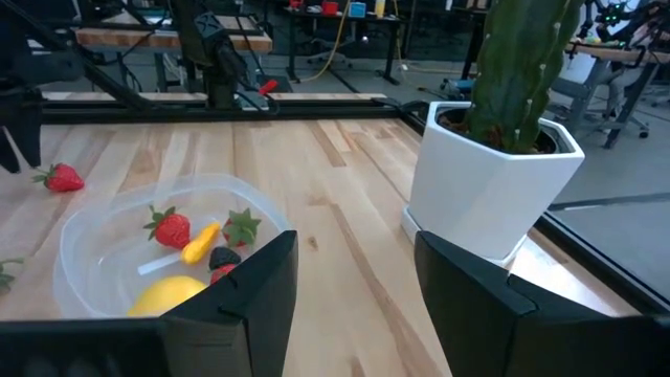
(1) Is the white hexagonal pot seen at 491,179 on the gripper's line, within 5 cm? Write 1 for yes and 0 for no.
Solution: 0
(2) how far ahead of the gripper tips is the white hexagonal pot seen at 491,179 along its axis
Solution: around 16.2 cm
